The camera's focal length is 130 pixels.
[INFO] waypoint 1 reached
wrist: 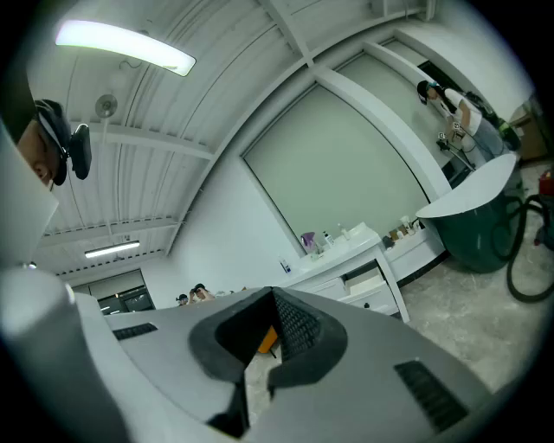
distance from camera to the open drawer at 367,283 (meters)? Roughly 0.75 m.
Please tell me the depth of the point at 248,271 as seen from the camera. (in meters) Somewhere near 1.94 m.
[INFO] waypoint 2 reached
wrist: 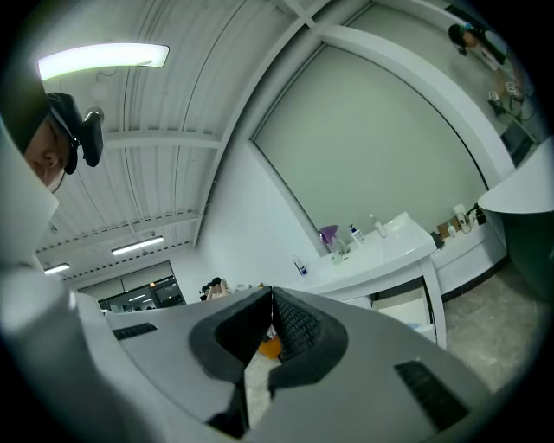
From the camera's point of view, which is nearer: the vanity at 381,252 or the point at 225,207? Going with the vanity at 381,252.
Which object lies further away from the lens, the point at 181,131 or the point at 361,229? The farther one is the point at 181,131.
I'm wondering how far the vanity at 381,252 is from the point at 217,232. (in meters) I'd say 2.79 m.
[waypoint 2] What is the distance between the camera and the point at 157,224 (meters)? I'd say 2.28 m.
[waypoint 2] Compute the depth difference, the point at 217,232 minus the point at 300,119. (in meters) Roughly 1.57 m farther from the camera.
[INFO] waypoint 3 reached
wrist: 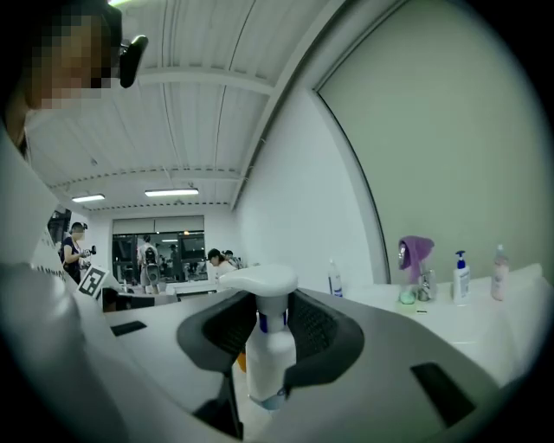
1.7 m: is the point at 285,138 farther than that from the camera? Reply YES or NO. NO.
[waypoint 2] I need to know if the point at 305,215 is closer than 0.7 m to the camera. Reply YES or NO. NO.
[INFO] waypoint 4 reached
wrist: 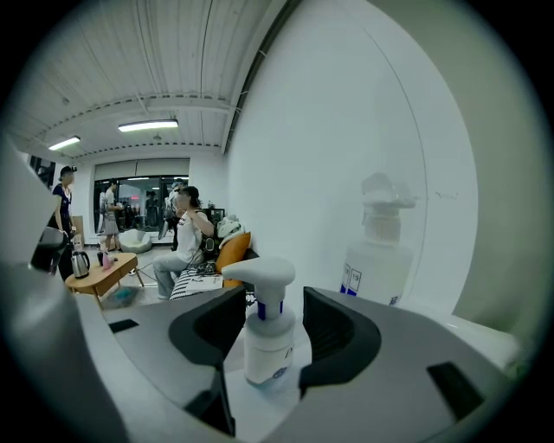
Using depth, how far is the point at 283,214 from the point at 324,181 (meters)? Just about 0.28 m.
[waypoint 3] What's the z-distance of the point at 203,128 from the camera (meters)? It's roughly 1.56 m from the lens.
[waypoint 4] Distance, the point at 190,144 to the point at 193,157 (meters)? Roughly 0.40 m in a straight line.
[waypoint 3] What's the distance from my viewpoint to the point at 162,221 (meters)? Its depth is about 3.83 m.
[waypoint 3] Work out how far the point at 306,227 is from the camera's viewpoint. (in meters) That's 1.08 m.
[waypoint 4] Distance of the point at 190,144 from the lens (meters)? That's 3.19 m.
